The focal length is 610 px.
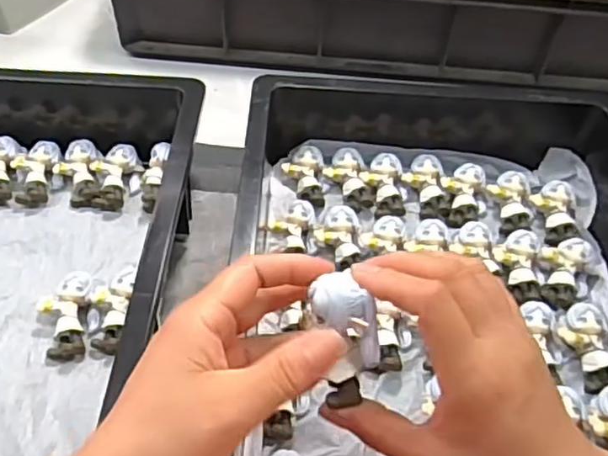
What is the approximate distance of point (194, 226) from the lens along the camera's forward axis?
51.1 centimetres

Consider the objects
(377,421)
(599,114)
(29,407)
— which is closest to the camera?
(377,421)

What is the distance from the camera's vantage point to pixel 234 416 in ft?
0.773

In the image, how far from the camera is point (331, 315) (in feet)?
0.912

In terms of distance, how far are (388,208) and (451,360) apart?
0.885 ft

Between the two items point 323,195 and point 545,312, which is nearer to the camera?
point 545,312

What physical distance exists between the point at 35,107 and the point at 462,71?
428 millimetres

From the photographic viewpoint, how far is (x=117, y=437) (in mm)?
229

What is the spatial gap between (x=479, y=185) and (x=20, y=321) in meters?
0.379

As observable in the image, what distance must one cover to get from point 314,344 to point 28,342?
10.35 inches

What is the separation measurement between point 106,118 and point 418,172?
0.287 metres

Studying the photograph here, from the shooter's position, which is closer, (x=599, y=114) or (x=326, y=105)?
(x=599, y=114)

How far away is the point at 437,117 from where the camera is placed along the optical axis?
1.907 feet

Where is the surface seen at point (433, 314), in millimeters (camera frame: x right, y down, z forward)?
(54, 36, 263)

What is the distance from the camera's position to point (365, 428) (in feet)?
0.955

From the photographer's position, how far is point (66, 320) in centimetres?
42.6

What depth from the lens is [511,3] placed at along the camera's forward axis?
1.856 feet

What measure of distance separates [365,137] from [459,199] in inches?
3.98

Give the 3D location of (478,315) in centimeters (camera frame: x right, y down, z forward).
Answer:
(7.6, 3.8, 27.2)

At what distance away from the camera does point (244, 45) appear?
0.635 meters

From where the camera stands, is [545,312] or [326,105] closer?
[545,312]

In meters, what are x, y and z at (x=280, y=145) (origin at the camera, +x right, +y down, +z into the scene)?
(-0.022, -0.075, 0.546)

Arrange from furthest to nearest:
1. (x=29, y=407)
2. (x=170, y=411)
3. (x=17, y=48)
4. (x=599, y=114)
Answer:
1. (x=17, y=48)
2. (x=599, y=114)
3. (x=29, y=407)
4. (x=170, y=411)
